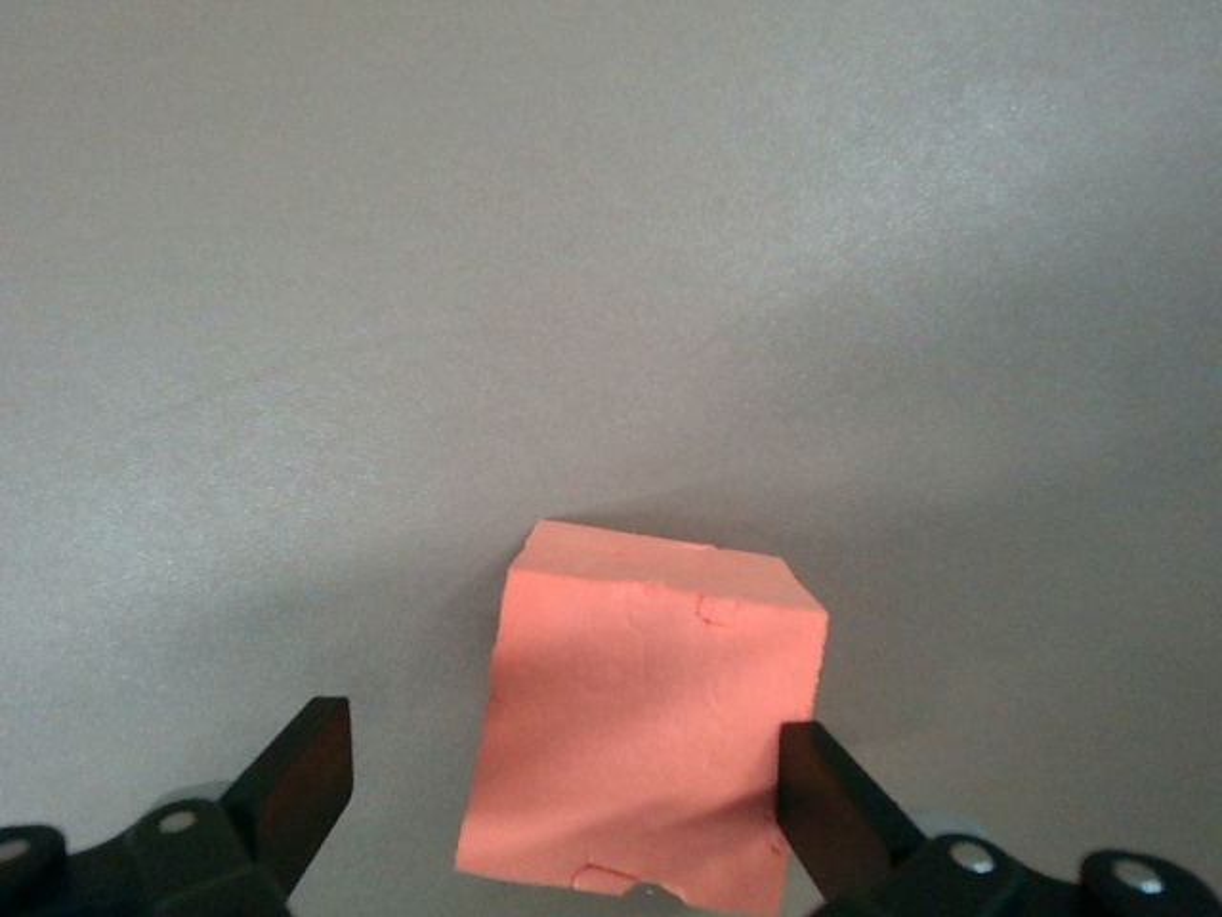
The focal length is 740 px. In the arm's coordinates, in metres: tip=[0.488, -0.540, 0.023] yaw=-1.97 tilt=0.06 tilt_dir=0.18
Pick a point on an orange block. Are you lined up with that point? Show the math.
Orange block: pixel (648, 726)
Spot straight below the gripper: (570, 746)
Gap right in the image: about 0.017 m
Gap up in the image: about 0.016 m
Image right, in the arm's axes = (cos(yaw), sin(yaw)) = (cos(-1.97), sin(-1.97)) = (-0.389, -0.921)
Image up, in the arm's axes = (-sin(yaw), cos(yaw)) = (0.921, -0.389)
Move = gap right * image right + gap up * image up = 0.017 * (-0.389, -0.921) + 0.016 * (0.921, -0.389) = (0.008, -0.022) m
Goal = tip + move = (0.488, -0.540) + (0.008, -0.022) = (0.496, -0.562) m
Distance to move = sqrt(0.008^2 + (-0.022)^2) = 0.023 m
Lined up (within 0.02 m)? 0.023 >= 0.02, so no
